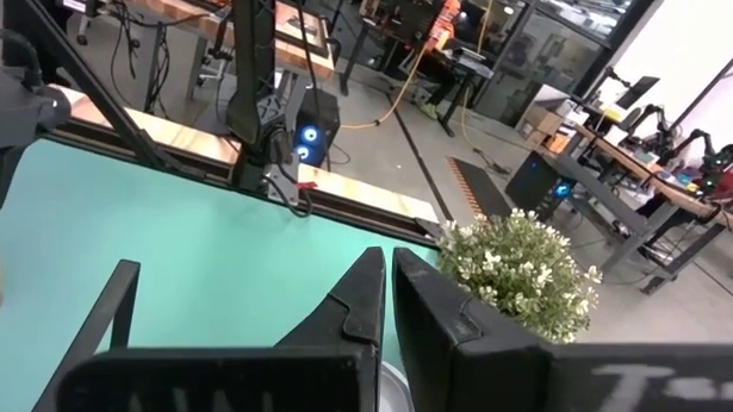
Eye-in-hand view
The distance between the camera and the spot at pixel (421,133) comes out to 4.06 m.
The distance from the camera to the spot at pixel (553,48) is 4.72 m.
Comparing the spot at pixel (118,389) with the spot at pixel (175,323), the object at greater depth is the spot at pixel (175,323).
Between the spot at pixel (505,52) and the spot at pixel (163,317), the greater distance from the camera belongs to the spot at pixel (505,52).
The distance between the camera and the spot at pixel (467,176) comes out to 3.59 m.
